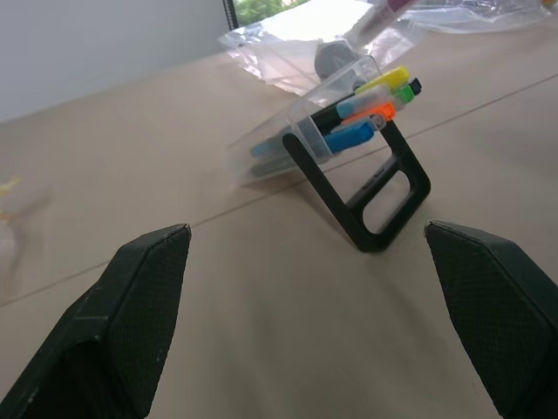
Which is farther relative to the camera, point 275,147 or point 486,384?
point 275,147

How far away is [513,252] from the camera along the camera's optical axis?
72mm

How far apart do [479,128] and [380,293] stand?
0.628 ft

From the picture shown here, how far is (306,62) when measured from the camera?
417mm

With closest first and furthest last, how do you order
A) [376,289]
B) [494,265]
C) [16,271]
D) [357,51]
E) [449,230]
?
[494,265]
[449,230]
[376,289]
[16,271]
[357,51]

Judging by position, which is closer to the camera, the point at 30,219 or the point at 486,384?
the point at 486,384

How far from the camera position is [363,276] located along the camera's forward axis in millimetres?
200

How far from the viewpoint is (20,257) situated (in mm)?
260

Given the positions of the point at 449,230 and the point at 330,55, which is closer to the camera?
the point at 449,230

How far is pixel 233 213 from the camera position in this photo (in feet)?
0.854

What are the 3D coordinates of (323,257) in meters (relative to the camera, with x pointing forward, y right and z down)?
(0.216, 0.028, 0.028)

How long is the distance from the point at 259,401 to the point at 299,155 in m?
0.134

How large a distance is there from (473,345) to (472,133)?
259 mm

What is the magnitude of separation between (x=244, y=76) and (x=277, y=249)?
312mm

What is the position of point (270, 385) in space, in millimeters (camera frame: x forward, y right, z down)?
(154, -4, 77)

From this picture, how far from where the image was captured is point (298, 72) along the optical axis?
42.2 cm

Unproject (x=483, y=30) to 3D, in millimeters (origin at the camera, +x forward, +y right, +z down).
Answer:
(425, 253, -225)

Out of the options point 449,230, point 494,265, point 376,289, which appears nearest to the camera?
point 494,265

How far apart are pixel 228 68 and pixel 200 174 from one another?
254 millimetres

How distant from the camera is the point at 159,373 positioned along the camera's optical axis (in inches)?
2.92

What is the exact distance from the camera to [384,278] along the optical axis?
197 mm

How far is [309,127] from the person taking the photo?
21.1 cm
